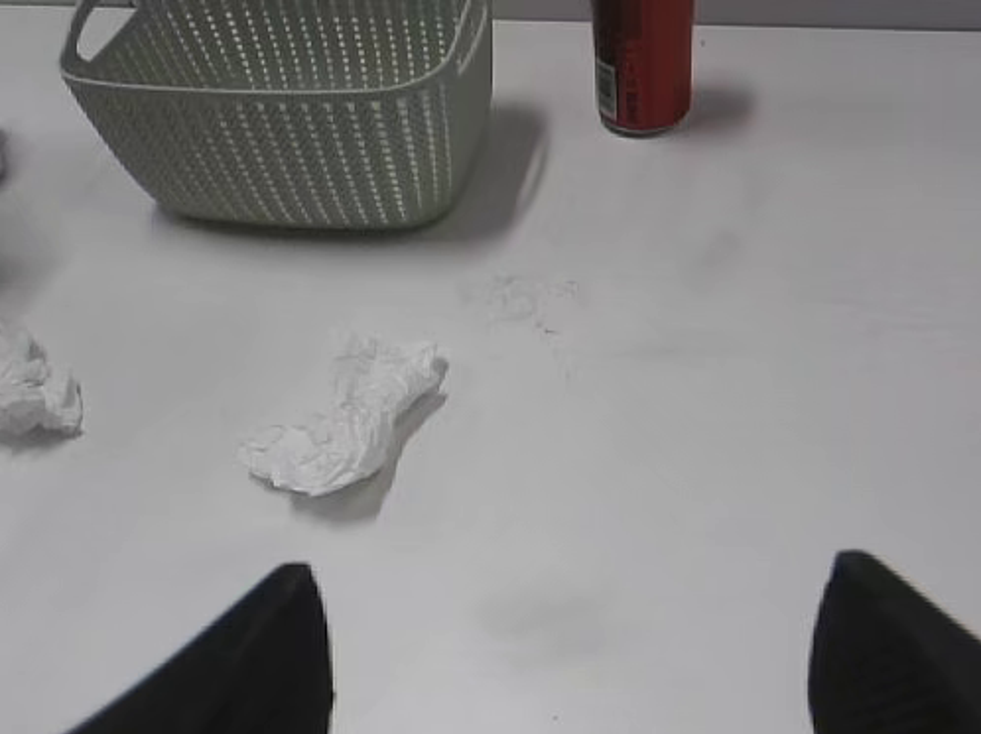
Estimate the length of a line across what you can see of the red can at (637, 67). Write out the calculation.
True size ≈ 5.2 cm
Edge pixels: (595, 67), (690, 67)
Size in the image = 690 - 595 = 95 px
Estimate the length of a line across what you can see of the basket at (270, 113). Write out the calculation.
True size ≈ 19.3 cm
Edge pixels: (87, 114), (485, 114)
Size in the image = 485 - 87 = 398 px
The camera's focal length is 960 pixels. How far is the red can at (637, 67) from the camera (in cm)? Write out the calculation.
Distance = focal length · true size / size in the image = 960 · 5.2 / 95 = 52.5 cm
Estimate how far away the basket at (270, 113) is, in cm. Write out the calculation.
Distance = focal length · true size / size in the image = 960 · 19.3 / 398 = 46.6 cm
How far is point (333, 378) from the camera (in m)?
0.440
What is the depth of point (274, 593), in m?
0.107
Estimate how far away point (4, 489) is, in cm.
41.7
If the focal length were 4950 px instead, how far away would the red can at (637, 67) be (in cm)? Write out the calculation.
Distance = focal length · true size / size in the image = 4950 · 5.2 / 95 = 270.9 cm
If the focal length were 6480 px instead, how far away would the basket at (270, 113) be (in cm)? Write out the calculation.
Distance = focal length · true size / size in the image = 6480 · 19.3 / 398 = 314.2 cm
